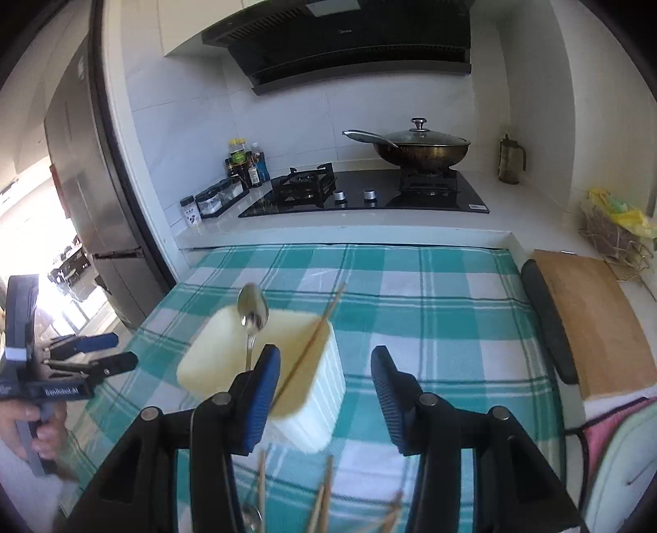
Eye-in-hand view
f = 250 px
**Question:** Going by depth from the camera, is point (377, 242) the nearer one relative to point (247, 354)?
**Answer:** No

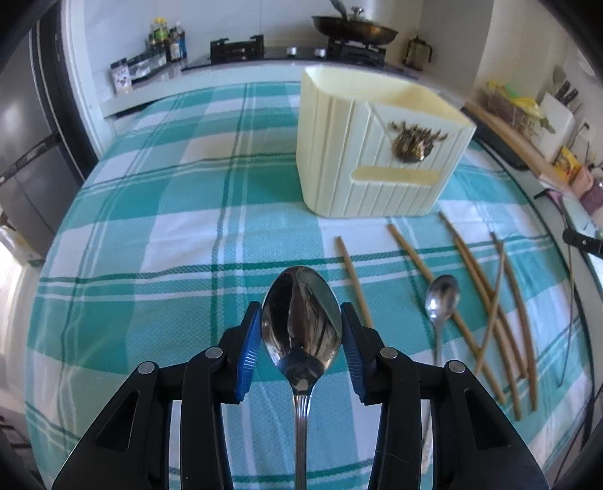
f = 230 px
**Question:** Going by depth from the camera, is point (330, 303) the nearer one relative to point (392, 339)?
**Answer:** Yes

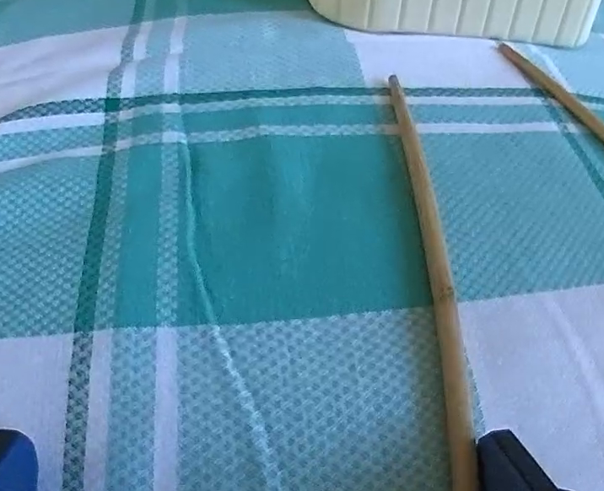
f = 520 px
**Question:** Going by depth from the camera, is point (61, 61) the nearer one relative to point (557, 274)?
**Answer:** No

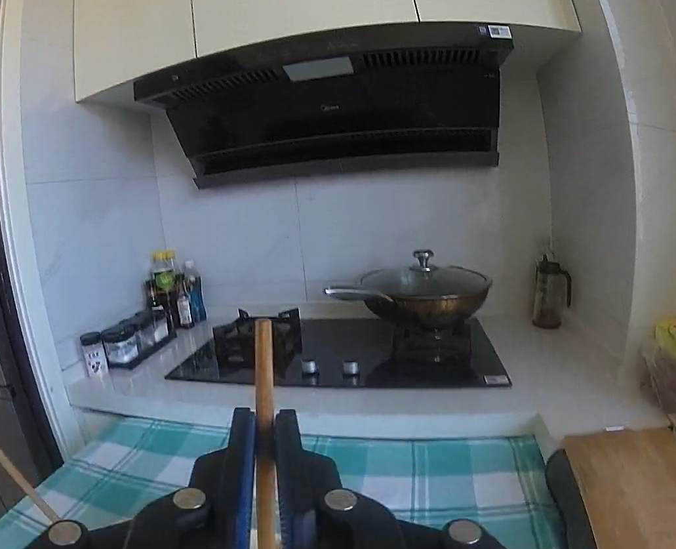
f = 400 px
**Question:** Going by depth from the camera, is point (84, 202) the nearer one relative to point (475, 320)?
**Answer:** Yes

